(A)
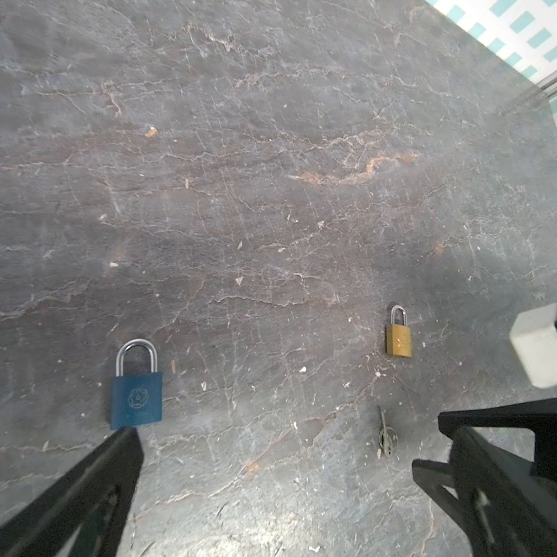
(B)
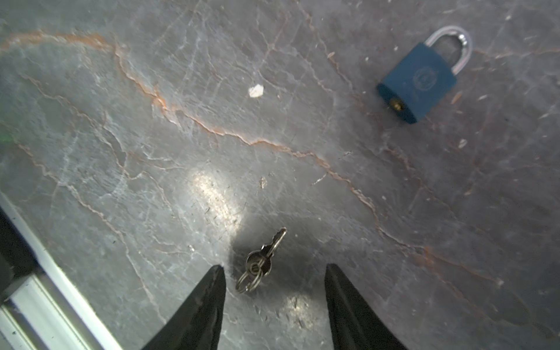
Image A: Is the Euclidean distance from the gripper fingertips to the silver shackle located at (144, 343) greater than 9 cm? yes
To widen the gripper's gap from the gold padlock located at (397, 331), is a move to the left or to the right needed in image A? left
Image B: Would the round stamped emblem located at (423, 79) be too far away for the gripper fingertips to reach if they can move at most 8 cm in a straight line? yes
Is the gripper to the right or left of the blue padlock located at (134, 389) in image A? right
